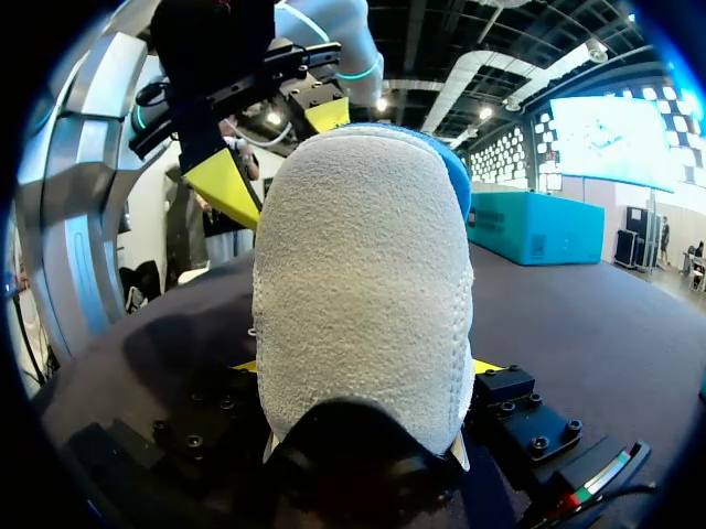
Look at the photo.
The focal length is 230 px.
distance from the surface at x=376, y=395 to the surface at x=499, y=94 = 671 centimeters
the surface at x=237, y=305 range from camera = 25 centimeters
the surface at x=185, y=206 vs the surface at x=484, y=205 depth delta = 150 centimeters
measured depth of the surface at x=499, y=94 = 384 centimeters
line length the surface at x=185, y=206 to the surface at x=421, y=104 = 605 centimeters
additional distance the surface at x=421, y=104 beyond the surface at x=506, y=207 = 463 centimeters
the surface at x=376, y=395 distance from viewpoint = 5 centimeters
